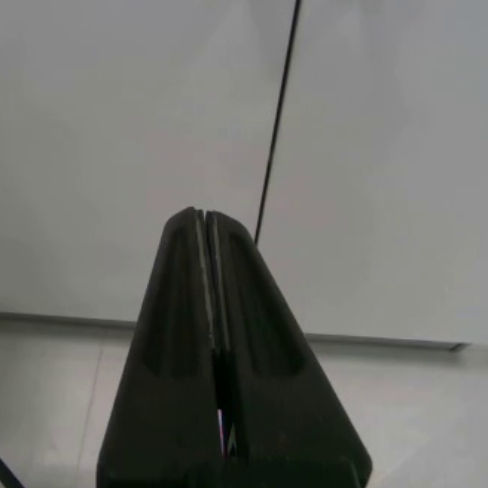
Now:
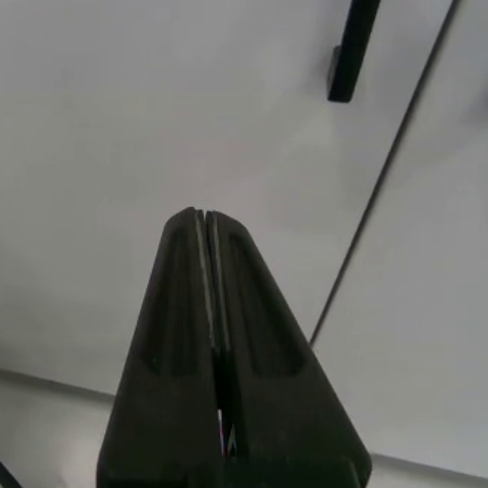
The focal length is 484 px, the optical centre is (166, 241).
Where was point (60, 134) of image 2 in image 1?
[38, 43]
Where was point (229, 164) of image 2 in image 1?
[174, 52]
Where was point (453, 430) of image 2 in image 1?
[385, 296]
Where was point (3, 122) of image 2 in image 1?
out of view
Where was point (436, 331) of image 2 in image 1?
[353, 191]
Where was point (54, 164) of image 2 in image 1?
[34, 73]
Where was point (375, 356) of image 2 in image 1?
[312, 228]
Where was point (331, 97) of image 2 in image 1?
out of view
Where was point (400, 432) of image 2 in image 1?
[345, 308]
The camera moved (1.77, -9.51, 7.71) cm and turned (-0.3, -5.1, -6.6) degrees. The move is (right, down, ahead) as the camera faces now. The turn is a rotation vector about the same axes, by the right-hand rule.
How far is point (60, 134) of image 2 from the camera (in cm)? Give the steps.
Same point in image 1: (38, 43)
Lens distortion: small
Without the rotation = (38, 43) rotated by (0.3, 5.1, 6.6) degrees = (106, 33)
Parallax in y = 33 − 134 = -101 px
Pixels from centre = 33 − 241 = -208 px
Depth = (focal length × move down − pixels from centre × move ahead) ÷ parallax = (484 × (-9.51) − (-208) × 7.71) ÷ (-101) = (-4602.84 − (-1603.68)) ÷ (-101) = -2999.16 ÷ (-101) = 29.7 cm
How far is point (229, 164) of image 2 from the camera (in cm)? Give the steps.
Same point in image 1: (174, 52)
Lens distortion: small
Without the rotation = (174, 52) rotated by (0.3, 5.1, 6.6) degrees = (239, 52)
Parallax in y = 52 − 164 = -112 px
Pixels from centre = 52 − 241 = -189 px
Depth = (focal length × move down − pixels from centre × move ahead) ÷ parallax = (484 × (-9.51) − (-189) × 7.71) ÷ (-112) = (-4602.84 − (-1457.19)) ÷ (-112) = -3145.65 ÷ (-112) = 28.1 cm
